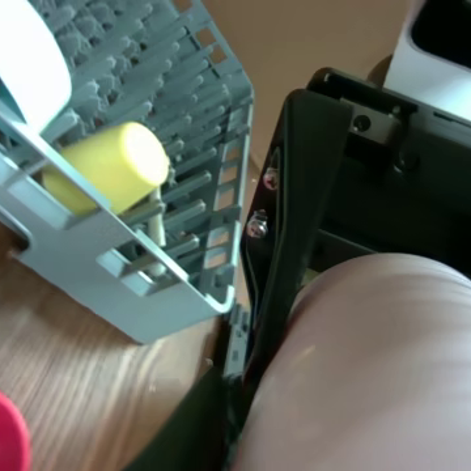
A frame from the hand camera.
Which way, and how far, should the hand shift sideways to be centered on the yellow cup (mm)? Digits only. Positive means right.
-108
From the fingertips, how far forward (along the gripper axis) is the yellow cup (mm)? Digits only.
247
